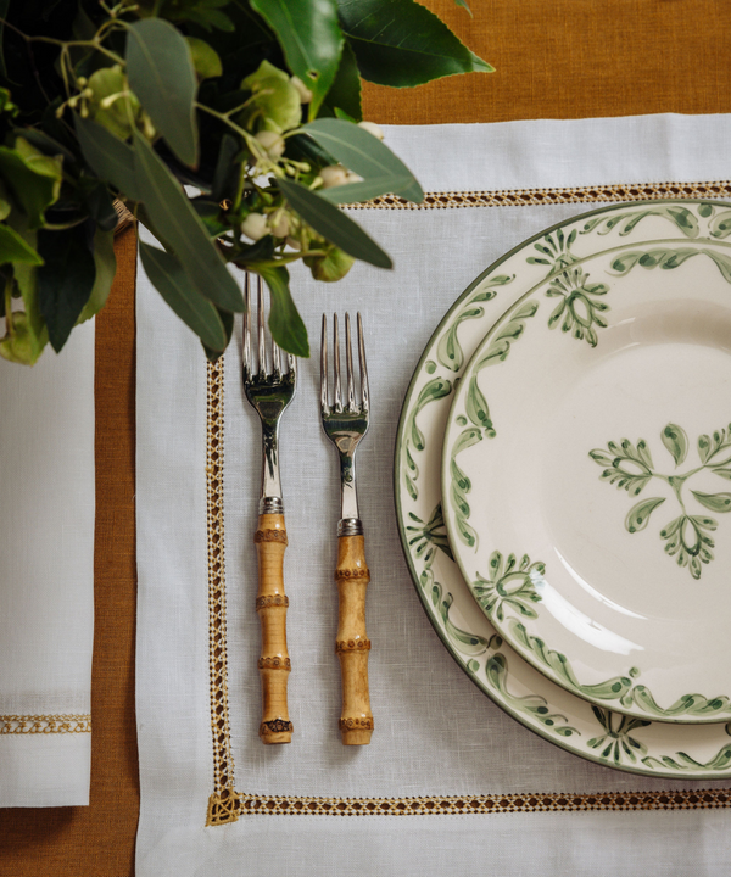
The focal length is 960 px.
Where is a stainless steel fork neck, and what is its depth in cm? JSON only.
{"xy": [271, 469], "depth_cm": 46.3}
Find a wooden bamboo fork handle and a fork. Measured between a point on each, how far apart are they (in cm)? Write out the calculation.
Wooden bamboo fork handle: at (273, 626), depth ≈ 44.9 cm
Fork: at (268, 518), depth ≈ 45.5 cm
Gap in the image plane ≈ 5.0 cm
Depth gap = 45.5 − 44.9 = 0.6 cm
Straight-line distance = √(gap in the image plane² + depth gap²) = √(5.0² + 0.6²) = 5.0 cm
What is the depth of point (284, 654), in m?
0.449
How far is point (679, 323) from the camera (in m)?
0.455
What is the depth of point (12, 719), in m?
0.451
